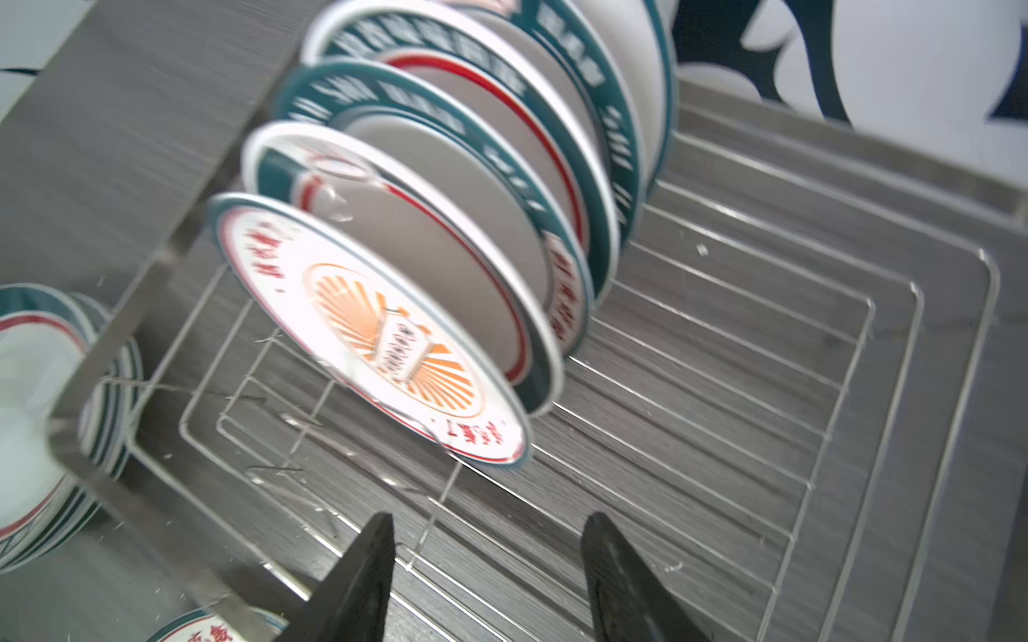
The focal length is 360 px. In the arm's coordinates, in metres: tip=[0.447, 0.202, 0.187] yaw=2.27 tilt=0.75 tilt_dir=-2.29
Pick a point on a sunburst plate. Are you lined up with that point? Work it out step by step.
Sunburst plate: pixel (383, 338)
Where the gripper would land, going straight down: (522, 468)
Offset right in the picture: about -0.057 m
Offset up in the picture: about 0.063 m
Picture right, in the arm's axes = (cos(yaw), sin(yaw)) = (cos(2.27), sin(2.27)) = (-0.644, 0.765)
Picture up, in the arm's axes = (-sin(yaw), cos(yaw)) = (-0.765, -0.644)
Move = offset right * picture right + offset up * picture up = -0.057 * (-0.644, 0.765) + 0.063 * (-0.765, -0.644) = (-0.011, -0.084) m
Target = tip + move = (0.447, 0.202) + (-0.011, -0.084) = (0.436, 0.118) m
Distance to move = sqrt((-0.011)^2 + (-0.084)^2) = 0.085 m
Lined up (within 0.02 m)? 0.085 >= 0.02, so no
